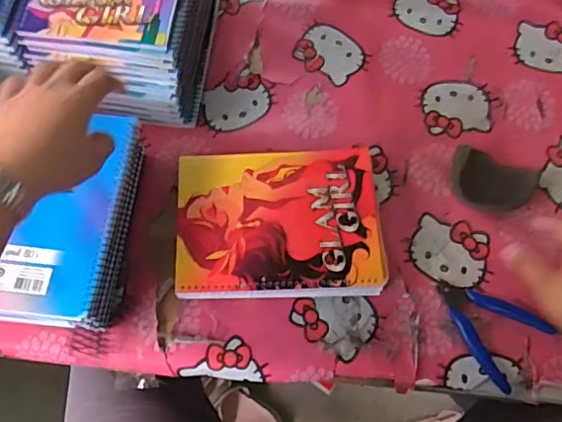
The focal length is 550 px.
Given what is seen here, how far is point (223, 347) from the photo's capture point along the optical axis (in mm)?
537

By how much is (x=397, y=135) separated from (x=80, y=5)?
14.10 inches

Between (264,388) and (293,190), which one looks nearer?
(293,190)

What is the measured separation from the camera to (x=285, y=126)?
629 mm

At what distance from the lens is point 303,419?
1161mm

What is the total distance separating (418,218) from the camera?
58.9 centimetres

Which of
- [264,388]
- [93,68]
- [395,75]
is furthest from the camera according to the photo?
[264,388]

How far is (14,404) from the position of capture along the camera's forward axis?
1.144 meters

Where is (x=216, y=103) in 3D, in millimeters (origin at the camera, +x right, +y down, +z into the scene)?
(-74, -124, 640)

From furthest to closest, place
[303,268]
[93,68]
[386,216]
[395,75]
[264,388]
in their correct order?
[264,388] → [395,75] → [386,216] → [303,268] → [93,68]

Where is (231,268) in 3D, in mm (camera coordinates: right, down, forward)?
(-48, 56, 533)

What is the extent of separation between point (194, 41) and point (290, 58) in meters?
0.115

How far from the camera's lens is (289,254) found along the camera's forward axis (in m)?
0.538

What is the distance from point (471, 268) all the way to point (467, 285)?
1.9 cm

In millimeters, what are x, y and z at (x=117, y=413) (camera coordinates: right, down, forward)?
(-171, 212, 571)

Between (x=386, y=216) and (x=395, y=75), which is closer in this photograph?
(x=386, y=216)

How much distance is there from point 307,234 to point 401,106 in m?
0.207

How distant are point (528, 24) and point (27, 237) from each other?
2.026ft

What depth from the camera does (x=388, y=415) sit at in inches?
46.08

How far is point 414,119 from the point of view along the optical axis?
0.635 metres

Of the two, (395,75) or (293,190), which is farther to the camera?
(395,75)

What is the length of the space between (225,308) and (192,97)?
0.247 meters

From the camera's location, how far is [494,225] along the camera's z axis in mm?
582
